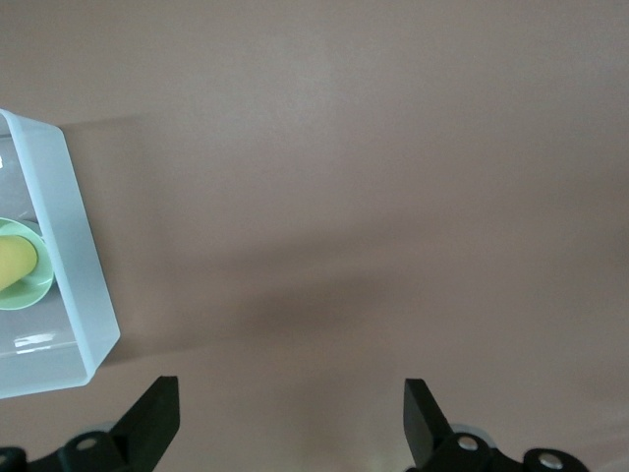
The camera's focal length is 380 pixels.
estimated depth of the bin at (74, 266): 459 mm
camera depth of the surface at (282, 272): 552 mm
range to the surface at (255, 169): 516 mm
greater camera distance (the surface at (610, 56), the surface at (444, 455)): the surface at (610, 56)
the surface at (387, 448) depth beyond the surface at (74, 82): 155 mm
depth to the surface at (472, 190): 537 mm
